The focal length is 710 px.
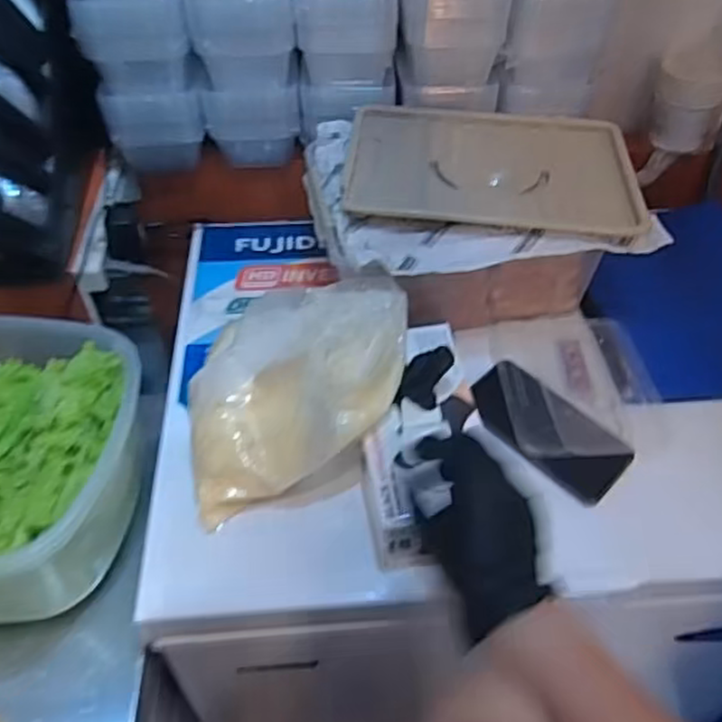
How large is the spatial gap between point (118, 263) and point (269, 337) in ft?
0.865

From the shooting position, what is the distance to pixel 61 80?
82.2 centimetres

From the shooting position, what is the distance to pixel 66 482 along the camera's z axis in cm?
60.8

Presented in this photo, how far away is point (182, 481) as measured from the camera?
69.3 centimetres

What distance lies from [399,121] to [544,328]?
297mm

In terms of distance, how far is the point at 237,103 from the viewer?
0.848m

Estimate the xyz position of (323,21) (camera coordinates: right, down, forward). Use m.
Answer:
(-0.043, -0.385, 0.772)

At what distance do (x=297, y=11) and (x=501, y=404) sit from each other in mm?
487

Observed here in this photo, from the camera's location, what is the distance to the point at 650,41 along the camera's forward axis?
35.77 inches

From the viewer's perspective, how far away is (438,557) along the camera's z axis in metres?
0.470

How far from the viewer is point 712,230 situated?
0.889 metres

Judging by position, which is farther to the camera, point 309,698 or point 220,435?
point 309,698

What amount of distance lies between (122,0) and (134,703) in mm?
691

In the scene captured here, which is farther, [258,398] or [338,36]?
[338,36]

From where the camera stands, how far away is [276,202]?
3.197 ft

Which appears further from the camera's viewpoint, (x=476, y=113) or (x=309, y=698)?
(x=309, y=698)

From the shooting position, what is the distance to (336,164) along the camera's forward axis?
0.758 m

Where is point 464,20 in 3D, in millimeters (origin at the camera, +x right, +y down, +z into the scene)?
(120, -394, 785)

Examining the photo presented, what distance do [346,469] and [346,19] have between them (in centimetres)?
49.5

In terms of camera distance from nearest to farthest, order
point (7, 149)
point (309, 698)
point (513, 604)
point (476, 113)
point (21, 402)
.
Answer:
point (513, 604)
point (21, 402)
point (7, 149)
point (476, 113)
point (309, 698)

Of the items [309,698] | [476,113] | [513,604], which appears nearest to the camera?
[513,604]

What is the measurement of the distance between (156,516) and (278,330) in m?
0.203

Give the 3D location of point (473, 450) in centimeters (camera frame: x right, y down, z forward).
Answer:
(7.6, 5.9, 47.9)
